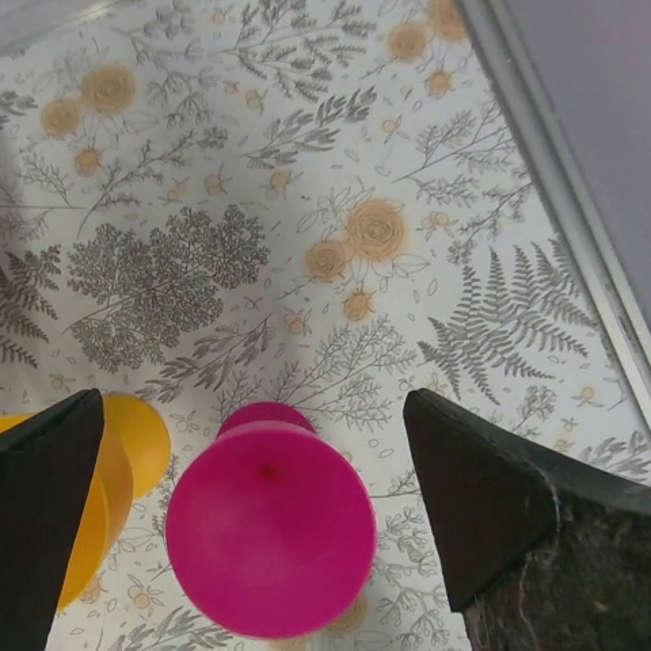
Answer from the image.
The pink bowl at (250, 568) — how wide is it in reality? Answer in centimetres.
8.3 centimetres

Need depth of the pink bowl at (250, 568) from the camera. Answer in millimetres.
224 millimetres

